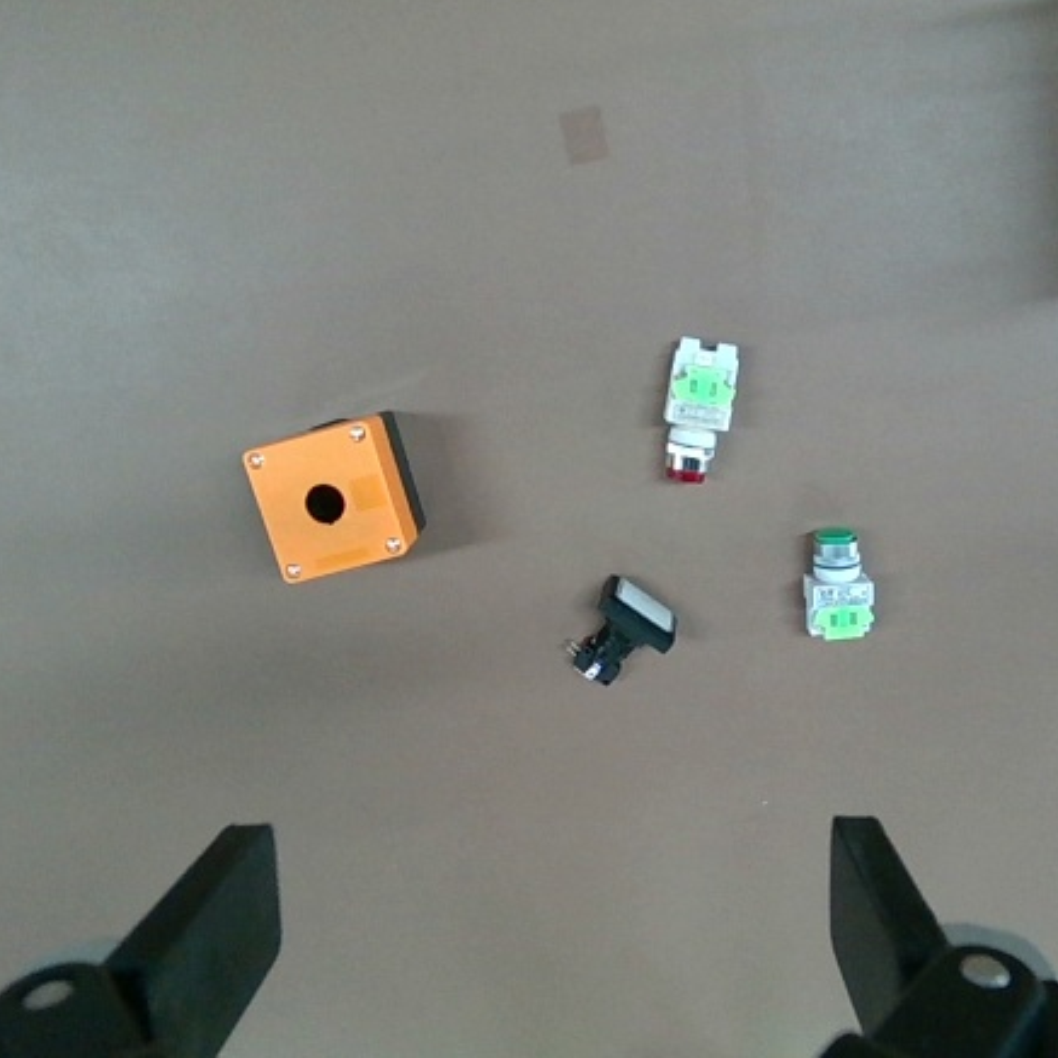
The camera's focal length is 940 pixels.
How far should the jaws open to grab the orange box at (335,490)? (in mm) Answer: Approx. 82 millimeters
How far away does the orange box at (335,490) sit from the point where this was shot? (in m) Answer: Approx. 0.514 meters
